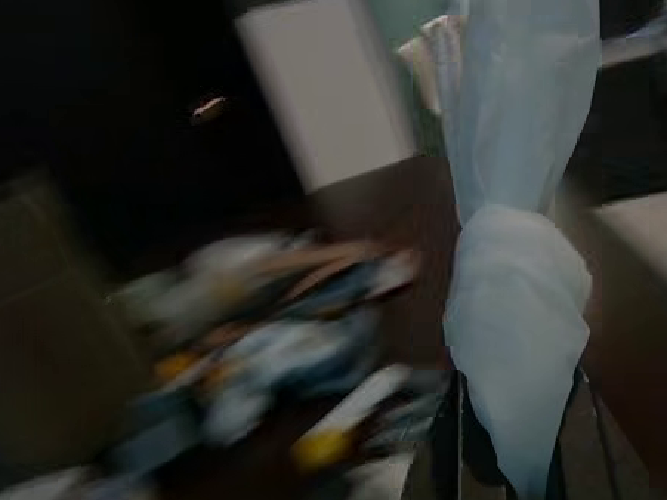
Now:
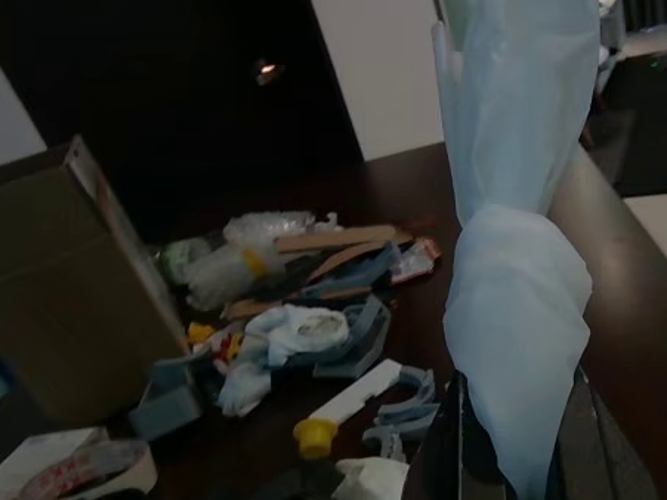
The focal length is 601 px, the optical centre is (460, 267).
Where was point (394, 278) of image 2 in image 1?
[371, 293]
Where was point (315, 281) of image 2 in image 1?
[295, 300]
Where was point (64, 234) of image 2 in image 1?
[22, 273]
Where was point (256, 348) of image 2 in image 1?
[240, 372]
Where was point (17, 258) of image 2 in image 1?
out of view
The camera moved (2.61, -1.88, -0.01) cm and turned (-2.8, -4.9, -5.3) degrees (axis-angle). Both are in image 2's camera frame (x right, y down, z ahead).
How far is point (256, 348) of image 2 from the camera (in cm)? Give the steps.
In image 1: (240, 372)
Lens distortion: small
Corrected for the turn = (240, 372) rotated by (2.8, 4.9, 5.3) degrees = (291, 322)
Shift in x = 291 − 256 = 35 px
Pixels from centre = 291 − 460 = -169 px
Depth = (focal length × move right − pixels from centre × move ahead) / shift = (601 × 2.61 − (-169) × (-0.01)) / 35 = (1568.61 − 1.69) / 35 = 1566.92 / 35 = 44.8 cm
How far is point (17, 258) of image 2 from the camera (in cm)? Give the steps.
In image 1: out of view, so can't triangulate
Estimated depth ≈ 43.6 cm
